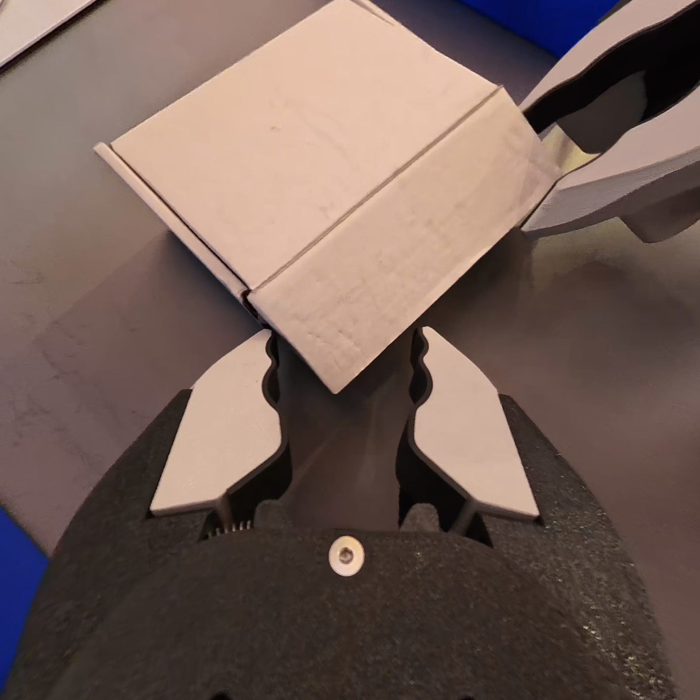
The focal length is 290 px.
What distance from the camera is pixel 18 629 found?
0.383ft

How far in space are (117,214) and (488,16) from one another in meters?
0.315

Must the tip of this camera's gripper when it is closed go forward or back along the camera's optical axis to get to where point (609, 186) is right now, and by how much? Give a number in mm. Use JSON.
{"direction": "back", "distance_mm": 35}

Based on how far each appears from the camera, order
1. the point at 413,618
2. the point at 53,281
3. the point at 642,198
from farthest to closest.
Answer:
1. the point at 53,281
2. the point at 642,198
3. the point at 413,618

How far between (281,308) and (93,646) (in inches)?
3.63

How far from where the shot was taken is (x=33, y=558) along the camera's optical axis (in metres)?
0.134

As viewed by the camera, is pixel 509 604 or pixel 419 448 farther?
pixel 419 448

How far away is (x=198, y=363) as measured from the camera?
0.534 feet

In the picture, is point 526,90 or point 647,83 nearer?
point 647,83

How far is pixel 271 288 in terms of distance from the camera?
0.367 ft

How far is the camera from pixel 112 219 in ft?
0.608

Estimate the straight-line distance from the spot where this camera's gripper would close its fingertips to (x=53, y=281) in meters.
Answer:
0.180

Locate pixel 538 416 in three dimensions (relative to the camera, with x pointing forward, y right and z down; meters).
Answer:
(0.156, 0.101, 0.036)

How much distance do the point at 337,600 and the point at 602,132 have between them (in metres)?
0.236

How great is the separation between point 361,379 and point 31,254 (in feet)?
0.703

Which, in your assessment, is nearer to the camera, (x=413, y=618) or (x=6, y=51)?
(x=413, y=618)

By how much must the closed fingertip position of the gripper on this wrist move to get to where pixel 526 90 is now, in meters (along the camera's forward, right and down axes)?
(0.071, 0.130, -0.181)

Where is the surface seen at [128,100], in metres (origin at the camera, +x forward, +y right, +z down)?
(0.210, -0.158, -0.178)

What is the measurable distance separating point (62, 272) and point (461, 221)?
0.741ft

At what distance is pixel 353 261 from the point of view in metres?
0.119

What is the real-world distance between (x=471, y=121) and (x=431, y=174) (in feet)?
0.106

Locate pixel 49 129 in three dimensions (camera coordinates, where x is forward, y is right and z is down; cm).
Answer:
(20.3, -20.7, -15.2)

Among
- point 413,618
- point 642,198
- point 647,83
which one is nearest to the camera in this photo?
point 413,618

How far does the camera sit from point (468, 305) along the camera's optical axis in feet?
0.566

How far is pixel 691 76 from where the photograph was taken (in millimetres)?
128

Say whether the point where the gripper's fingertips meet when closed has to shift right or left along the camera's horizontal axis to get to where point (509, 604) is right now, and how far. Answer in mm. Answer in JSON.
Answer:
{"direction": "right", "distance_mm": 25}

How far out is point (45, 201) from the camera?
188 mm
